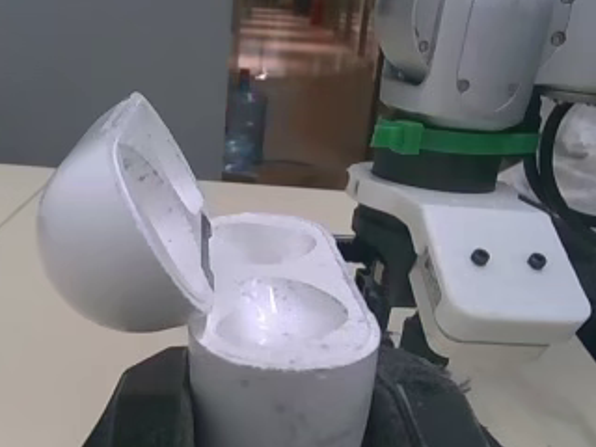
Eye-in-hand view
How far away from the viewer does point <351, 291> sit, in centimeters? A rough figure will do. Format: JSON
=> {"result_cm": 8}
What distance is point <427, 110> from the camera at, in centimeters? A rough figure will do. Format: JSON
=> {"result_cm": 26}
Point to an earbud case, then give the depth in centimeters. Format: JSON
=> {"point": [280, 418], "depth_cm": 7}
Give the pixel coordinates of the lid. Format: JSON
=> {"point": [108, 211]}
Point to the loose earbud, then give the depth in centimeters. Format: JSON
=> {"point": null, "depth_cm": null}
